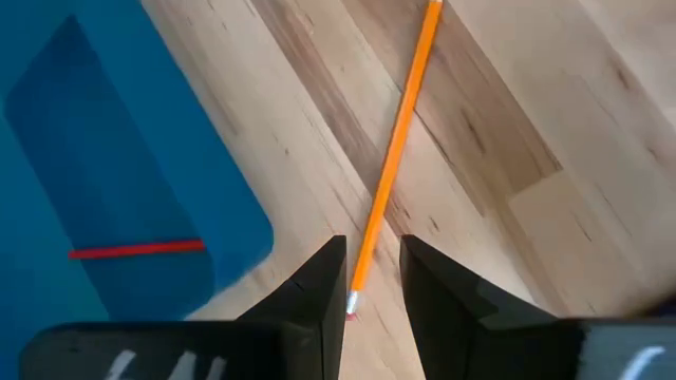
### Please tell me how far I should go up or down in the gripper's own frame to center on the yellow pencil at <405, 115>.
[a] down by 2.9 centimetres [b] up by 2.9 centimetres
[b] up by 2.9 centimetres

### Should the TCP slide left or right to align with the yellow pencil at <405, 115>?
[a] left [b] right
[b] right

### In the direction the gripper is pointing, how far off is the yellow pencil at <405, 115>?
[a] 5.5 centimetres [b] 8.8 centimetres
[b] 8.8 centimetres

